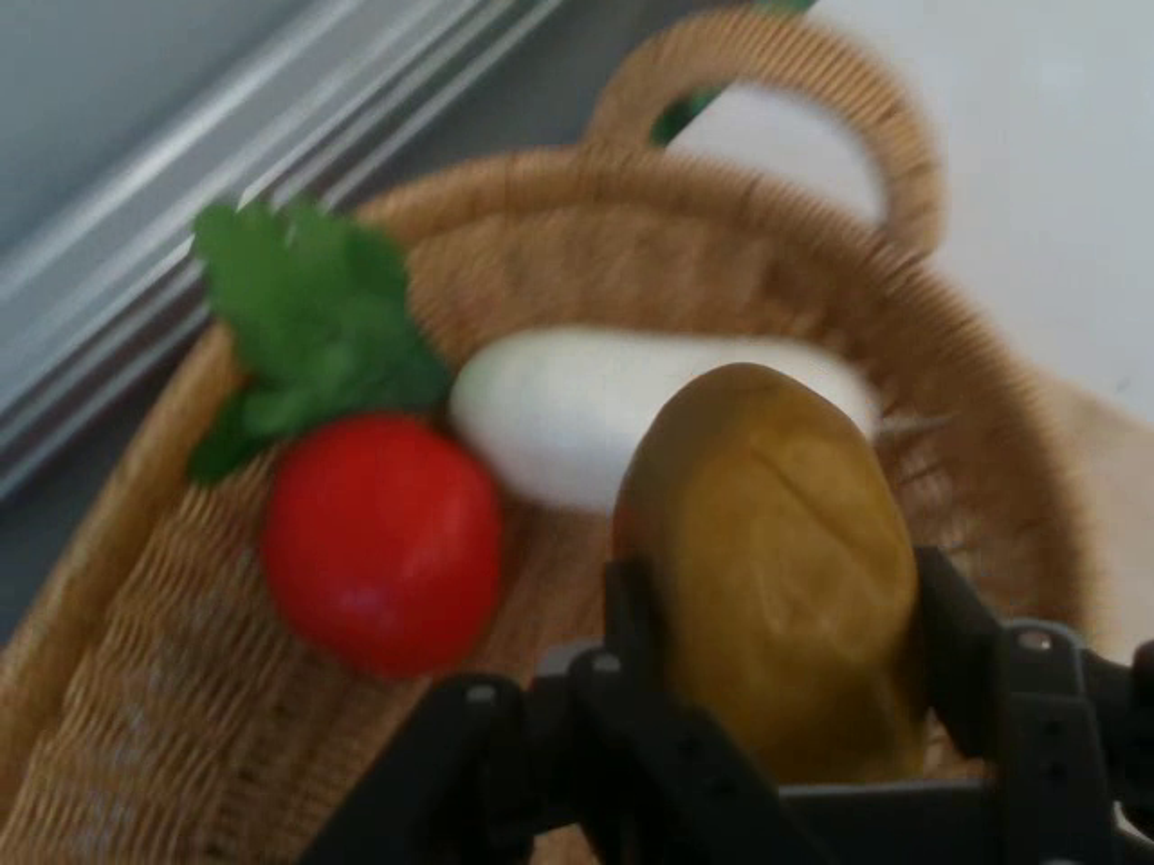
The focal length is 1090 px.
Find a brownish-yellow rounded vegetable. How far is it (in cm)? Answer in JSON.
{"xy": [776, 568], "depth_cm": 15.8}
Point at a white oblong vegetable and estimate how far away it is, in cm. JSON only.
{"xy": [561, 406], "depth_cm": 30.7}
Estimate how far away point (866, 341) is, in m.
0.338
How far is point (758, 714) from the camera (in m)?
0.154
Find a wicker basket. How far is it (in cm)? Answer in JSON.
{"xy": [146, 723], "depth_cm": 29.4}
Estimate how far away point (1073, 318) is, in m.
0.370
